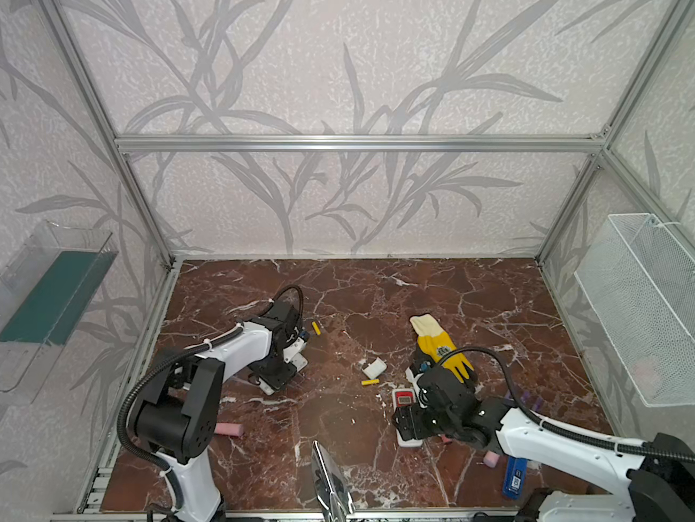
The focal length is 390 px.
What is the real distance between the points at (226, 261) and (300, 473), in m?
0.70
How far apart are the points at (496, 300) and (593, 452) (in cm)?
70.5
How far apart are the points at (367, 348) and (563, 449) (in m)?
0.57
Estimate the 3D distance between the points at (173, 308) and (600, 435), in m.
1.03
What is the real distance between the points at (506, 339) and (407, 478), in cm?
46.8
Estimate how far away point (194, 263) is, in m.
1.25
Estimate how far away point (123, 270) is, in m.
1.06
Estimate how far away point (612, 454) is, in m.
0.47
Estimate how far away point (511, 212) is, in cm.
117.7
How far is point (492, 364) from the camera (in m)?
1.01
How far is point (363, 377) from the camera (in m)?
0.99
